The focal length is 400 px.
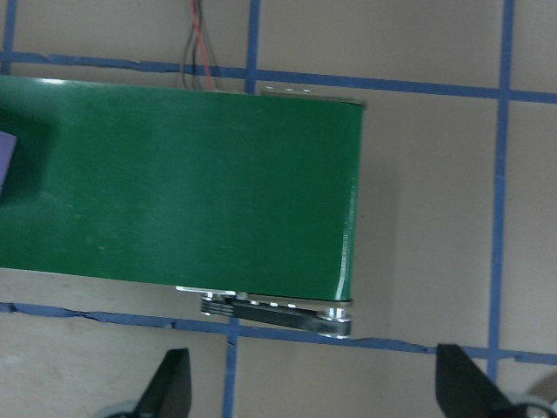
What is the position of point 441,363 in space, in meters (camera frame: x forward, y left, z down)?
(0.139, -0.055, 0.054)

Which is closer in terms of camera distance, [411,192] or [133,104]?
[133,104]

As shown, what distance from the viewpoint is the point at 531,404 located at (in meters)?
0.37

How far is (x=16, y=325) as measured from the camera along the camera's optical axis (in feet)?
1.27

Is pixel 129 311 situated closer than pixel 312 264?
No

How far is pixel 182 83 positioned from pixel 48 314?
257 millimetres

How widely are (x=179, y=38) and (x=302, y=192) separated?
0.658 ft

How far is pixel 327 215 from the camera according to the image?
310 millimetres

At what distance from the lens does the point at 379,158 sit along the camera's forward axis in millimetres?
377

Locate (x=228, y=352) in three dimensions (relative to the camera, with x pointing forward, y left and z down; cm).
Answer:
(38.1, 5.1, 13.6)

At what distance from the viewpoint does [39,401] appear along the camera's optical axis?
1.269 feet

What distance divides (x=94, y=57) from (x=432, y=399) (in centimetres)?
45.5

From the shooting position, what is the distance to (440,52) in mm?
376

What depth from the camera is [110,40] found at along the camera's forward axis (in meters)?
0.39

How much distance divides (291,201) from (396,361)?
0.621 ft

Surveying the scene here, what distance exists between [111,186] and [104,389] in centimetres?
20.6

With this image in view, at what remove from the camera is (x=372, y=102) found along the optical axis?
37.8 cm

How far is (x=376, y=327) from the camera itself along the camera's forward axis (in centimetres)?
37.6

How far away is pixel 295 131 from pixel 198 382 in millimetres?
252

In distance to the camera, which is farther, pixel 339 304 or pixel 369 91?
pixel 369 91

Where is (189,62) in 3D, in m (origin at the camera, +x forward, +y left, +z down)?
(0.382, 0.088, -0.139)
